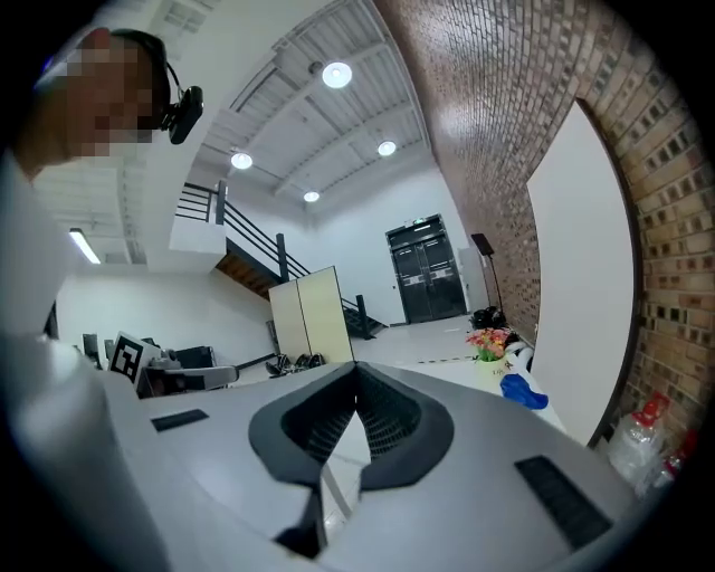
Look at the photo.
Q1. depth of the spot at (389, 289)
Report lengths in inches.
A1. about 225.3 inches

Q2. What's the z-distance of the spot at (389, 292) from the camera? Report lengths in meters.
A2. about 5.722 meters

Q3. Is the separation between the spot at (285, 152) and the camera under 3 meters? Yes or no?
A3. no

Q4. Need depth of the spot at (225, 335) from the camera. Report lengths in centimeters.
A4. about 340.2 centimeters

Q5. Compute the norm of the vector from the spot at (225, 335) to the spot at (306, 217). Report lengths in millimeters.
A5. about 5478 millimeters

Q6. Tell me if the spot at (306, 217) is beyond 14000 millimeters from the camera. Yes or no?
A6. no

